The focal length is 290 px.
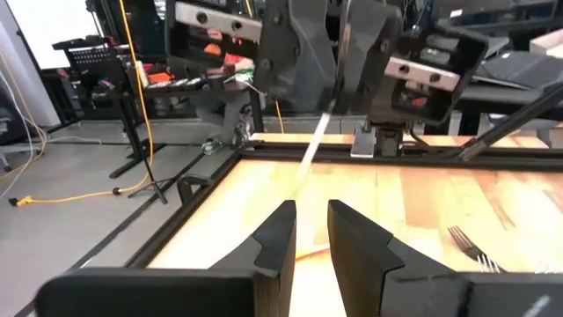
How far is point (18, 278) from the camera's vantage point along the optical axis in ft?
5.663

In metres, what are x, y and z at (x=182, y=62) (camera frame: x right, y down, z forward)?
(-0.064, -0.063, 0.178)

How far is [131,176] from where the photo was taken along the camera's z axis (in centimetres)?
286.7

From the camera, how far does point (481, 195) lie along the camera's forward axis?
50.8 cm

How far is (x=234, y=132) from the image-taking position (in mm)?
3125

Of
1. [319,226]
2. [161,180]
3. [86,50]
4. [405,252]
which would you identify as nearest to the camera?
[405,252]

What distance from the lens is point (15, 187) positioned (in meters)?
2.917

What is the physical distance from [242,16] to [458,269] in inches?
15.79

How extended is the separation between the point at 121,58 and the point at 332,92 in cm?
261.9

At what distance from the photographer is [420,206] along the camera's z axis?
49.6cm

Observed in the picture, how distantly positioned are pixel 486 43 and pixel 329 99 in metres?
0.120

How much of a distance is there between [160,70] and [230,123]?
84.9 cm

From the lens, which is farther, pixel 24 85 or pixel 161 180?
pixel 24 85

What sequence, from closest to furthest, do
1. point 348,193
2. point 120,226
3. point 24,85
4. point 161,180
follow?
point 348,193
point 120,226
point 161,180
point 24,85

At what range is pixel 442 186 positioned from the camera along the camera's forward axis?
21.36 inches

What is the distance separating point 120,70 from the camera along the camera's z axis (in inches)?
88.65

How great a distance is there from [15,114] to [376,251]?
218.28 inches

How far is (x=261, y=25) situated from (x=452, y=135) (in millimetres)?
906

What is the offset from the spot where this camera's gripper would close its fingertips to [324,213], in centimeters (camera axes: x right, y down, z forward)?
(6.2, 7.4, 40.0)

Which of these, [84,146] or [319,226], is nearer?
[319,226]

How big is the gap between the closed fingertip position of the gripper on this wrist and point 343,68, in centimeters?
5.8

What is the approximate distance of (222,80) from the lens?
2.233 metres

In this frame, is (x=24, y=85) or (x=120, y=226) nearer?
(x=120, y=226)

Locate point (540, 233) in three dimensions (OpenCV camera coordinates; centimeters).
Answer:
(37.6, 10.6, 41.3)

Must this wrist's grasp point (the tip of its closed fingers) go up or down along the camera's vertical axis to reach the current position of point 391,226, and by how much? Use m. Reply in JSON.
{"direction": "down", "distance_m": 0.086}

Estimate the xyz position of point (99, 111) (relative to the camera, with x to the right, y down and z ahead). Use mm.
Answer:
(-3129, -853, 4793)

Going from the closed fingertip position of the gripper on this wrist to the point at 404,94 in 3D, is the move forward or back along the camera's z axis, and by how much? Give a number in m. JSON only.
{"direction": "forward", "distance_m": 0.080}
